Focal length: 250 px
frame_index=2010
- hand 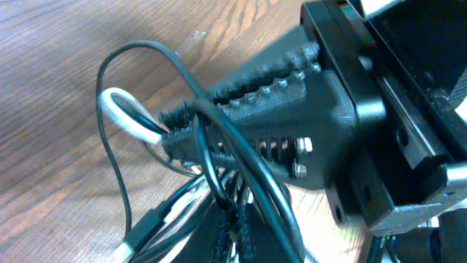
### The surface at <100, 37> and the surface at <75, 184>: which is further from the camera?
It's the surface at <100, 37>.

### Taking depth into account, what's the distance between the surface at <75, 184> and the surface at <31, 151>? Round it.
~6 cm

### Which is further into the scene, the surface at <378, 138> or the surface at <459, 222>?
That would be the surface at <459, 222>.

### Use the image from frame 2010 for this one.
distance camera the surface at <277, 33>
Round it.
Depth: 49 cm.

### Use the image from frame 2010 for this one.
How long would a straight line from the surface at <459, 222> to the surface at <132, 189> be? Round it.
Straight line: 41 cm.

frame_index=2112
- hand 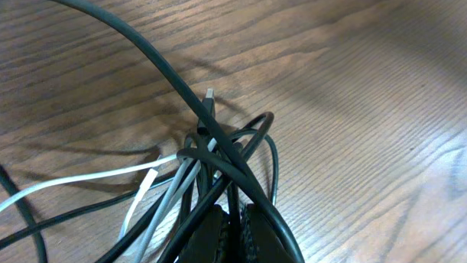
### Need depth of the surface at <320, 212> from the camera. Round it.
Depth: 23 cm.

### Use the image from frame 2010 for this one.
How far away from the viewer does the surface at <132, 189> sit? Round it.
Somewhere near 29 cm.

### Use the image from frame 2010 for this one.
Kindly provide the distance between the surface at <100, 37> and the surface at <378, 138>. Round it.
They're about 38 cm apart.

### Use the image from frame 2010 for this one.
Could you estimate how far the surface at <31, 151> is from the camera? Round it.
Its depth is about 27 cm.

